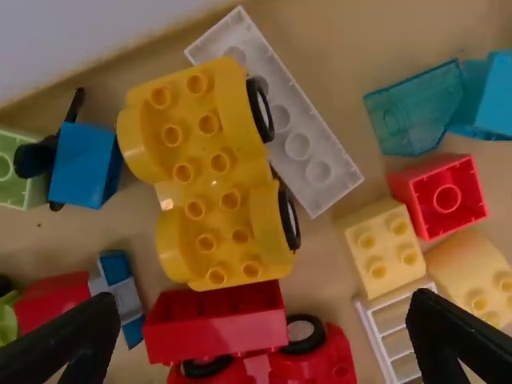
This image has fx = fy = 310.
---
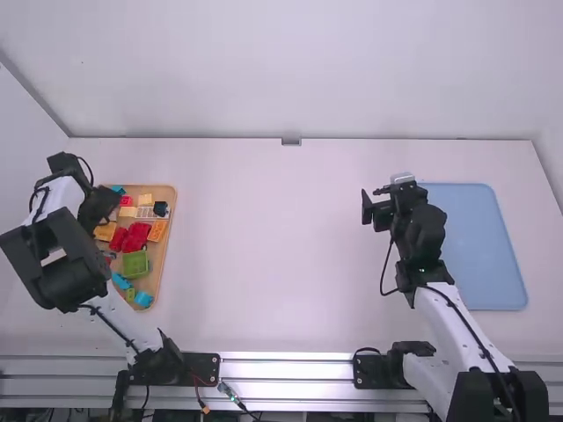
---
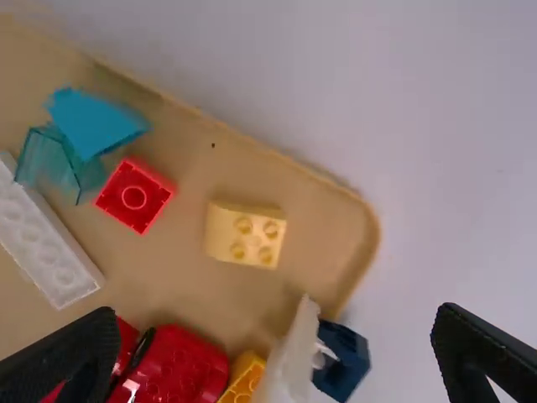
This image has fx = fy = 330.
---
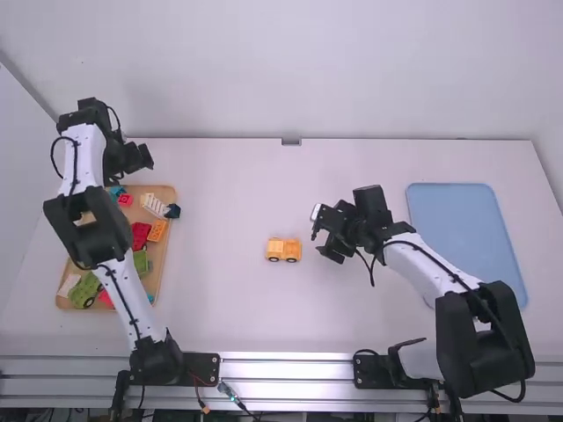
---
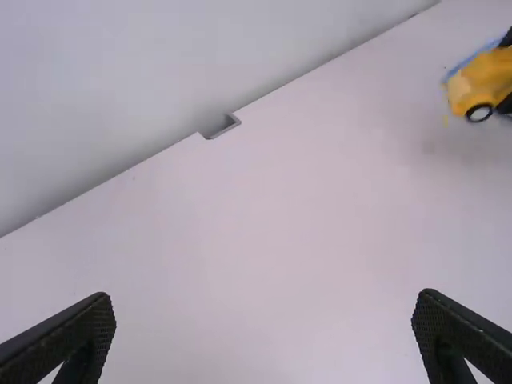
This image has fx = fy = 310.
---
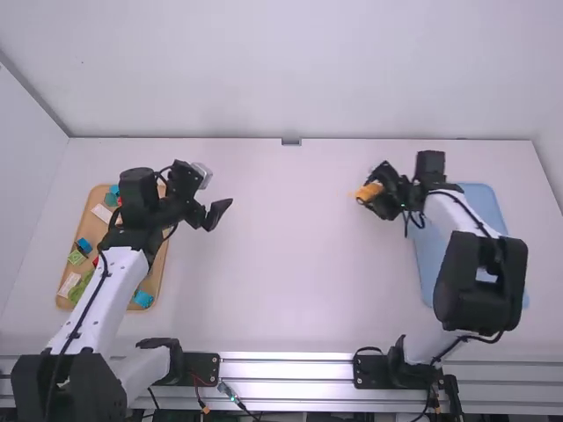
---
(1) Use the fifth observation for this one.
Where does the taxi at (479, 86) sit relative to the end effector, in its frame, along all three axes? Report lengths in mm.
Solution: right by 230 mm, up by 31 mm, forward by 276 mm
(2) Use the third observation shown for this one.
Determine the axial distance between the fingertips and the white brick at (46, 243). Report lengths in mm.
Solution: 96 mm
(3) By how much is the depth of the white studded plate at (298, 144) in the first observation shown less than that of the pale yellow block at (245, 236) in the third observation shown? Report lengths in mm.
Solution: 46 mm
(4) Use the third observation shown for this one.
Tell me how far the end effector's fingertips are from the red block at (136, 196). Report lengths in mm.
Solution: 126 mm
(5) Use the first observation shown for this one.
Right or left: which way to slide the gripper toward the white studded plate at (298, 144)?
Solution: right
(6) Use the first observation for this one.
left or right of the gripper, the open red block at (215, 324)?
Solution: left
